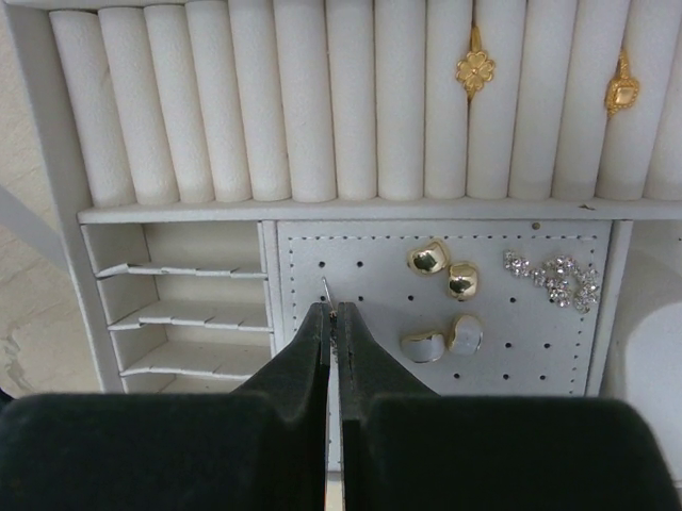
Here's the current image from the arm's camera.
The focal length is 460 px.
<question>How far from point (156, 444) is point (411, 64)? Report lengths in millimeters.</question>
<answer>125 millimeters</answer>
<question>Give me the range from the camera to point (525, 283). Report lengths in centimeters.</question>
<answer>14.5 centimeters</answer>
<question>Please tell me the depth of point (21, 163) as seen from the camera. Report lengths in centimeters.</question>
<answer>22.8 centimeters</answer>
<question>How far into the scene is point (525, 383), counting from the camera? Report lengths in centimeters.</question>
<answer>15.6 centimeters</answer>
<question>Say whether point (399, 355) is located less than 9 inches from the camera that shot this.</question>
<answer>yes</answer>
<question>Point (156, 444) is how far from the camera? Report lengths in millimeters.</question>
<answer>31 millimeters</answer>
